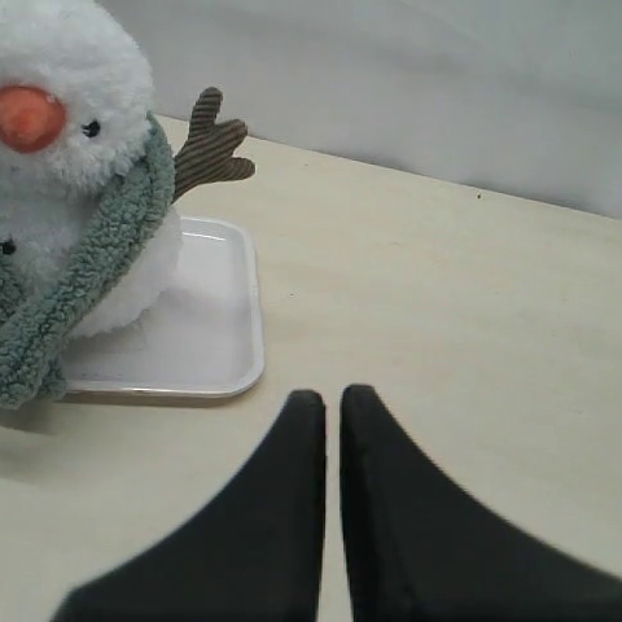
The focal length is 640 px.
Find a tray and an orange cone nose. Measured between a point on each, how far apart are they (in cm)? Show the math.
Tray: at (195, 346), depth ~ 40.5 cm
Orange cone nose: at (27, 117), depth ~ 26.9 cm
Gap in the image plane ~ 11.8 cm
Depth gap = 40.5 - 26.9 = 13.6 cm
Total distance = sqrt(gap in the image plane**2 + depth gap**2) = sqrt(11.8**2 + 13.6**2) = 18.0 cm
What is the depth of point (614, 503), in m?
0.37
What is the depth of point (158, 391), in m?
0.36
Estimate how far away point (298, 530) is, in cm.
7.0
